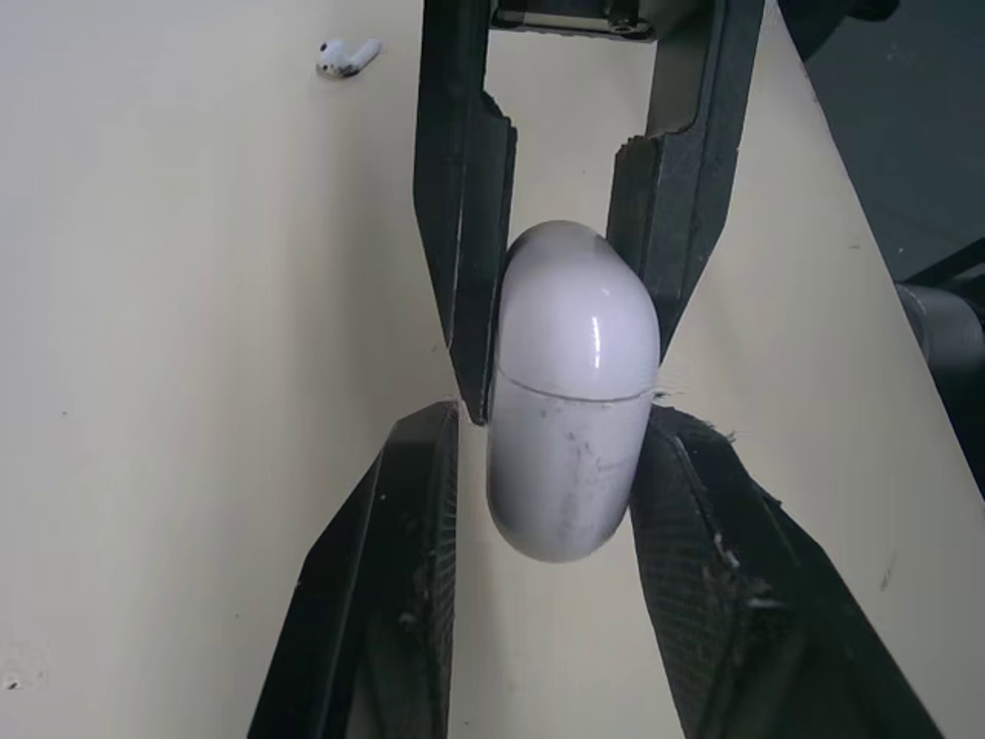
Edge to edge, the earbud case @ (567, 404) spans 20mm.
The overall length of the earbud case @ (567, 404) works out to 44mm.
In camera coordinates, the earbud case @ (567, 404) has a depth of 70mm.
